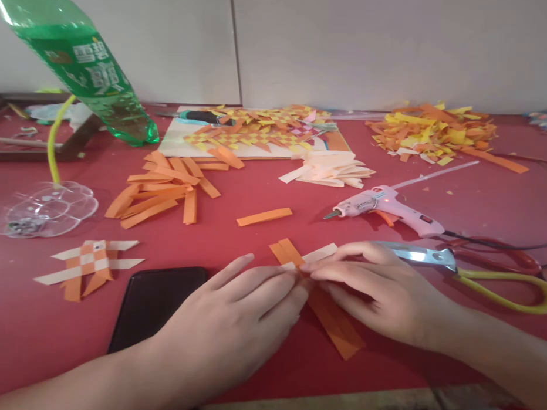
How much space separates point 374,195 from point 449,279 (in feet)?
0.50

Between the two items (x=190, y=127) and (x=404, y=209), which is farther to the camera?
(x=190, y=127)

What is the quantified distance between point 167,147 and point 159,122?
11.3 centimetres

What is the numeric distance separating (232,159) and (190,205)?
122 mm

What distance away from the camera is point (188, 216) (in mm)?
237

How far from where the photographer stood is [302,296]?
167 mm

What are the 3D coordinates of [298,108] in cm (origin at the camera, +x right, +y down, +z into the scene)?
(5.2, -28.0, 40.1)

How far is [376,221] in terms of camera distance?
260 mm

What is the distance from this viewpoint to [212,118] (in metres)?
0.36

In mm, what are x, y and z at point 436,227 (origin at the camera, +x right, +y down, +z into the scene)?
(201, 38, 235)

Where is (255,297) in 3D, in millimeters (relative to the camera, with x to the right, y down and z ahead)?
(-15, 98, 146)

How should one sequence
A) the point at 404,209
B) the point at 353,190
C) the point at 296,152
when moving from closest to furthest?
the point at 404,209 → the point at 353,190 → the point at 296,152

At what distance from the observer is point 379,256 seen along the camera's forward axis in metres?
0.18

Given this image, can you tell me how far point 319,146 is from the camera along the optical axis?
34.4cm

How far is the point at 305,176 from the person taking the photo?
291 mm

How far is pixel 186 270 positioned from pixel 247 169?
0.673 ft

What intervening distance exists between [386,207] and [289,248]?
0.15 metres

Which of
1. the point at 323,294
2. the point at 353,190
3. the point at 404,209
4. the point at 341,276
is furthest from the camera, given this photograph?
the point at 353,190

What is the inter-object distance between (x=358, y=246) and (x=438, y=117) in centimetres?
41.3

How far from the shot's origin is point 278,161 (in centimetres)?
31.4

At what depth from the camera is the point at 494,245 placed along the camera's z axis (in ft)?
0.82

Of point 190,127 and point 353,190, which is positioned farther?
point 190,127

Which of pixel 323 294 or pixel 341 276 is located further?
pixel 323 294
